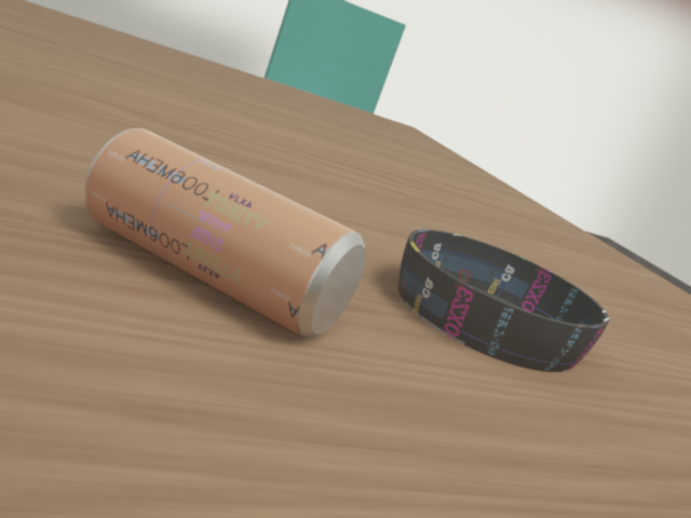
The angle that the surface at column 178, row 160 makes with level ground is 23 degrees.
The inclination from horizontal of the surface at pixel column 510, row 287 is 77 degrees.
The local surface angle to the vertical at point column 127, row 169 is 29 degrees.
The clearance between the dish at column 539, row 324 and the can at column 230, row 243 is 0.062 meters.
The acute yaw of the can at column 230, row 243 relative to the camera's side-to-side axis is 26 degrees.
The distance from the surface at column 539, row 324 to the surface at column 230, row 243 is 0.169 meters.
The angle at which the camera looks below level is 17 degrees.
